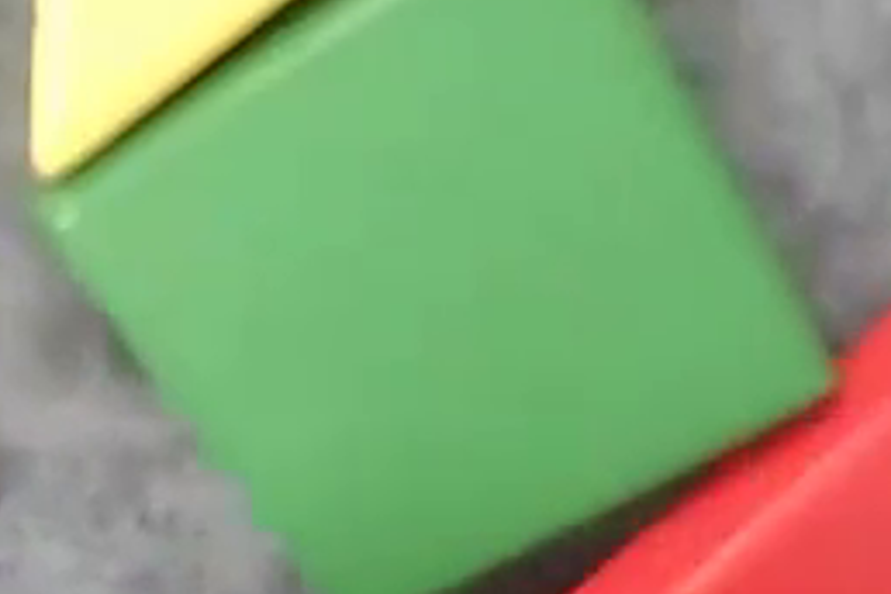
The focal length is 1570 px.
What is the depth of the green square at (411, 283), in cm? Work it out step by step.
Physical size ≈ 3.7 cm
Edges: (189, 414), (696, 118)
Size in pixels = √((696 - 189)² + (414 - 118)²) = 587 px
Distance from the camera = focal length · physical size / size in pixels = 1570 · 3.7 / 587 = 9.9 cm
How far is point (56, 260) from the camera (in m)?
0.109
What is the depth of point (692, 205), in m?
0.096
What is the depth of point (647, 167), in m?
0.095
